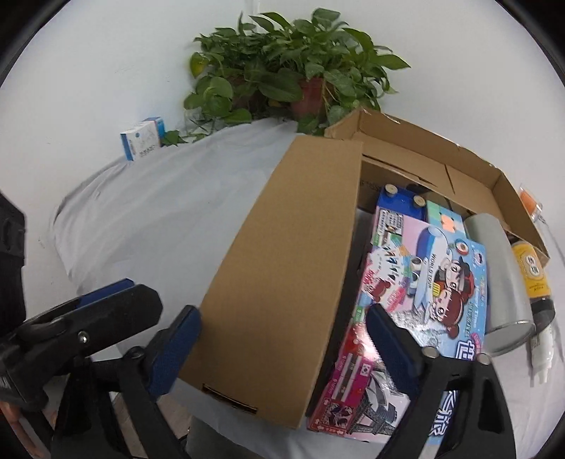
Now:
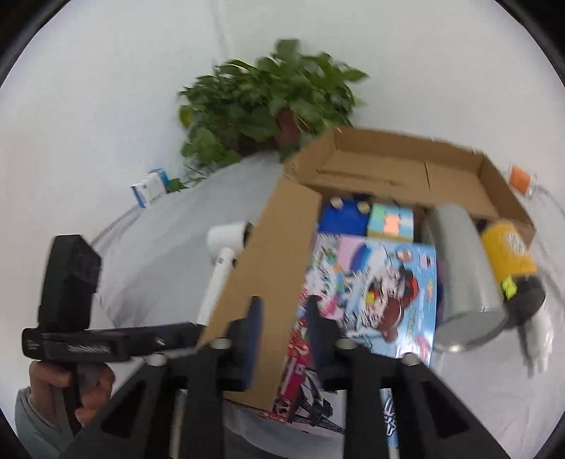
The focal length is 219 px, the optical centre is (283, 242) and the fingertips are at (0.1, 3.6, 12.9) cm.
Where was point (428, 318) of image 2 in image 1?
[481, 316]
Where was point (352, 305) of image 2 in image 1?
[420, 295]
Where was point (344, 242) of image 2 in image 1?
[407, 222]
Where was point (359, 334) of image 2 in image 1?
[427, 328]
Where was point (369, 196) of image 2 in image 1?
[420, 188]
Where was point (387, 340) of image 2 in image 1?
[450, 336]
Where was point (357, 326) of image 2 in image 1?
[425, 319]
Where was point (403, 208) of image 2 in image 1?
[452, 205]
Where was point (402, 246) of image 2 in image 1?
[459, 239]
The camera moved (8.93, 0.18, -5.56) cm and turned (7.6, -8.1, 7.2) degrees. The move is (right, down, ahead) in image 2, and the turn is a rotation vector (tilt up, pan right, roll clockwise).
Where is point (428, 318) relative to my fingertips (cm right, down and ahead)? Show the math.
Same point in image 1: (481, 316)
Lens distortion: too large to triangulate
Depth ≈ 14.7 cm
Right of the camera ≈ 12.3 cm
Down from the camera ≈ 6.4 cm
From the fingertips = (right, down, depth) - fingertips = (12.3, 6.4, 14.7) - (0.1, 3.6, 12.9) = (12.2, 2.8, 1.8) cm
Between the fingers? no
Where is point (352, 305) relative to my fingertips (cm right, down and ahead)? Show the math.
Same point in image 1: (420, 295)
Lens distortion: too large to triangulate
Depth ≈ 17.5 cm
Right of the camera ≈ 5.9 cm
Down from the camera ≈ 5.3 cm
From the fingertips = (right, down, depth) - fingertips = (5.9, 5.3, 17.5) - (0.1, 3.6, 12.9) = (5.8, 1.7, 4.6) cm
Between the fingers? no
